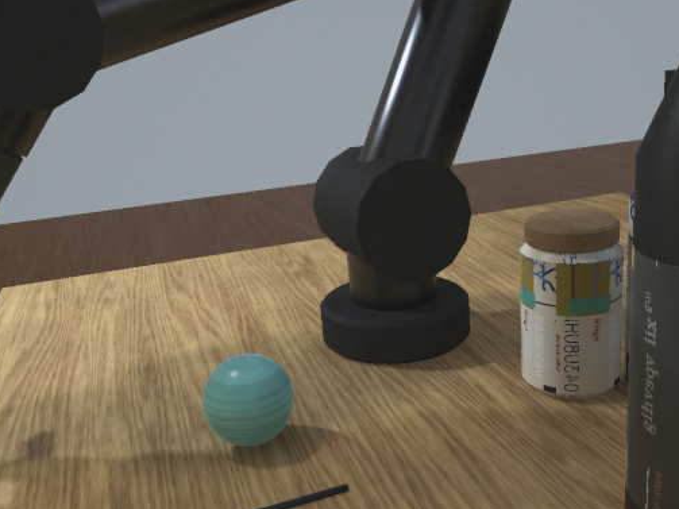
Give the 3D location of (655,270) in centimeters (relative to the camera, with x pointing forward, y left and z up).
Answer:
(26.6, -11.8, -0.6)

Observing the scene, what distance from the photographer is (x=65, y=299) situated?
2.547ft

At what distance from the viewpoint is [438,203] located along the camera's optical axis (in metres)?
0.53

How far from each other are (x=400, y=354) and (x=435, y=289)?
0.224ft

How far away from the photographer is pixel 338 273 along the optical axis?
2.565 feet

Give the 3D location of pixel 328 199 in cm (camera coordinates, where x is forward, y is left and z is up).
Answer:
(57.1, 0.8, 4.4)

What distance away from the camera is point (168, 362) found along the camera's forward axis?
590mm

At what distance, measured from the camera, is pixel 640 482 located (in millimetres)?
296

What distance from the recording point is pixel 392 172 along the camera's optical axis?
0.51 metres

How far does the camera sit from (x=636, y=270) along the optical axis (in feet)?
0.92

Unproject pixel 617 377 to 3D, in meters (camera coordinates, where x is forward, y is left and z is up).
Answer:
(0.475, -0.185, -0.082)

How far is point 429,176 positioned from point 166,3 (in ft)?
0.70

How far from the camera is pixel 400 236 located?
0.53 metres

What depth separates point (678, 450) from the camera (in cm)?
27.3
